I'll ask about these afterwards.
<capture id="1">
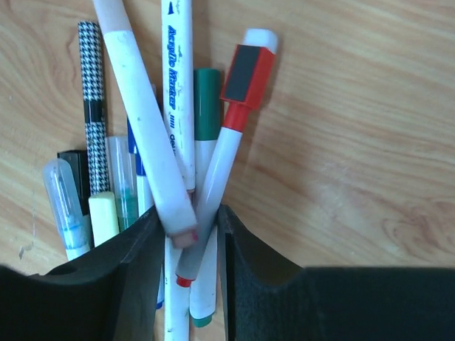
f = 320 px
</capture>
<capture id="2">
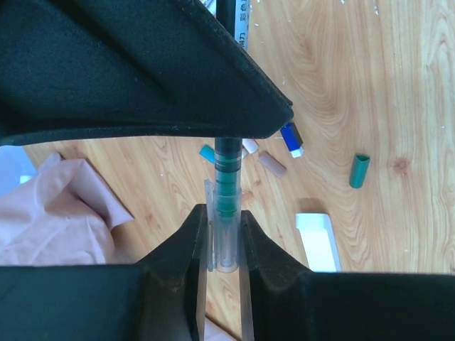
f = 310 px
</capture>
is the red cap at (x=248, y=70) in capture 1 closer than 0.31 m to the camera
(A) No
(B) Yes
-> (B) Yes
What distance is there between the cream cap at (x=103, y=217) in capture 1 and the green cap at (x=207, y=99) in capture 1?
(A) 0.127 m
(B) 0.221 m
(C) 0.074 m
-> (C) 0.074 m
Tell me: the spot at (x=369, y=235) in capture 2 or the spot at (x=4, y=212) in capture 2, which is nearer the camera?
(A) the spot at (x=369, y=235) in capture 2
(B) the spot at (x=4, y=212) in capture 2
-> (A) the spot at (x=369, y=235) in capture 2
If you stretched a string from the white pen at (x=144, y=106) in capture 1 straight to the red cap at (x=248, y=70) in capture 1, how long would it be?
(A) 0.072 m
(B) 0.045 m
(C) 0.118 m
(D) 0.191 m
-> (B) 0.045 m
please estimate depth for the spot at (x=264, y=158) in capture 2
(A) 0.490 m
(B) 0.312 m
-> (B) 0.312 m
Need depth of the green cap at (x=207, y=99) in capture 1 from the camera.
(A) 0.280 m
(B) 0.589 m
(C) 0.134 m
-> (C) 0.134 m
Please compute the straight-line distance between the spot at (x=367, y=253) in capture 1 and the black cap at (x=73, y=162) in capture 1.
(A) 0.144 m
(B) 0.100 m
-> (A) 0.144 m
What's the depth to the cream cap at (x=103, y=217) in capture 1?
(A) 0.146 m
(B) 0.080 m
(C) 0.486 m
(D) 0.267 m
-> (A) 0.146 m
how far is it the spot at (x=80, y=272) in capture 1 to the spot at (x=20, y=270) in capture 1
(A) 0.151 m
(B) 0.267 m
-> (A) 0.151 m
